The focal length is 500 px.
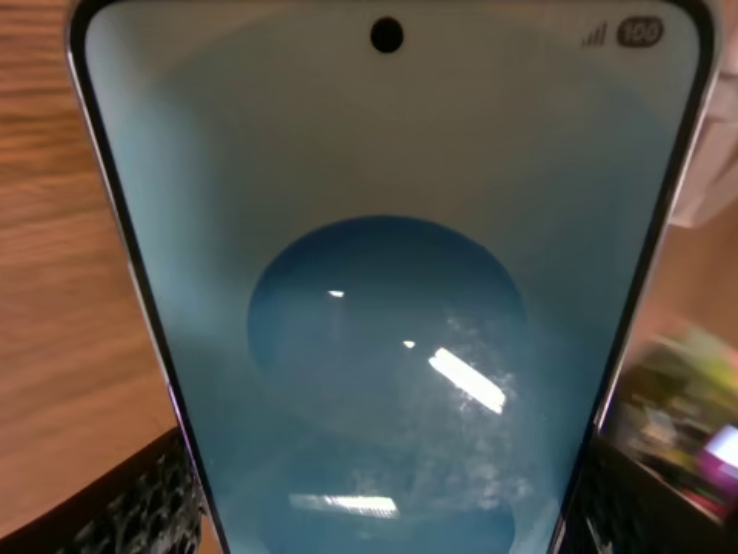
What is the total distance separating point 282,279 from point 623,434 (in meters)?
1.83

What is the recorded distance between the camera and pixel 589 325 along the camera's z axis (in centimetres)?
7.1

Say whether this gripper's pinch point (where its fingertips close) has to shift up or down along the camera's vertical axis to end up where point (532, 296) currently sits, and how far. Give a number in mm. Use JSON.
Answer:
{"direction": "up", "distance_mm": 31}

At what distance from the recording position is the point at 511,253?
6.7 cm

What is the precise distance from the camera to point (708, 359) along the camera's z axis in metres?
2.04

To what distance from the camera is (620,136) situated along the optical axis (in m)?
0.06

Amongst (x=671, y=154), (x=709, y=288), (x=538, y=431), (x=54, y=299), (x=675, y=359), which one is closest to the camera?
(x=671, y=154)

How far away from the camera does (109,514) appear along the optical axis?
65 millimetres

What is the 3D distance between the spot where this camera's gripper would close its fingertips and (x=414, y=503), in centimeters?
1.1

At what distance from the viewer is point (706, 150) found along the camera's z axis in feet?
1.27

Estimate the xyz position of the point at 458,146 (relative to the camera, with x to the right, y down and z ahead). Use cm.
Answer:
(1.1, -1.6, 6.1)

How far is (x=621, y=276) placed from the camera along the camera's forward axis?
0.221 ft

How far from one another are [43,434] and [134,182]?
0.438 feet

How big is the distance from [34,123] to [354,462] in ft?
0.32

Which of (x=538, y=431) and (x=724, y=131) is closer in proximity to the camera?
(x=538, y=431)

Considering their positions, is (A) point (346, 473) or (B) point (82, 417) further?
(B) point (82, 417)

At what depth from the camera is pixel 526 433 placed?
0.08 meters

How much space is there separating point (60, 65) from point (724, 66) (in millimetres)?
363

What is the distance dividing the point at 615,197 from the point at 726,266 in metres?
0.81

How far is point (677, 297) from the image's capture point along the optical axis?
67.1 cm

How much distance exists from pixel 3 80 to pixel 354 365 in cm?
9.3

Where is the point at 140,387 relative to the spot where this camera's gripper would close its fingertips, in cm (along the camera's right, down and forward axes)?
(-8.0, 0.4, 7.7)

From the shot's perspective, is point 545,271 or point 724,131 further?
point 724,131

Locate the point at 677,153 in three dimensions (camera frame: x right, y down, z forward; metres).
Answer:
(0.038, -0.015, 0.060)

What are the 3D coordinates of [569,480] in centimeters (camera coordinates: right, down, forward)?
(3.5, 3.6, 8.6)

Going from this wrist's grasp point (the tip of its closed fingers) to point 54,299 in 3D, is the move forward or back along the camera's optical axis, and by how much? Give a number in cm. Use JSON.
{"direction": "forward", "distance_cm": 4.1}

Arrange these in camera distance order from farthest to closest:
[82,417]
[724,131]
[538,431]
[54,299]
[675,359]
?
[675,359] > [724,131] > [82,417] > [54,299] > [538,431]
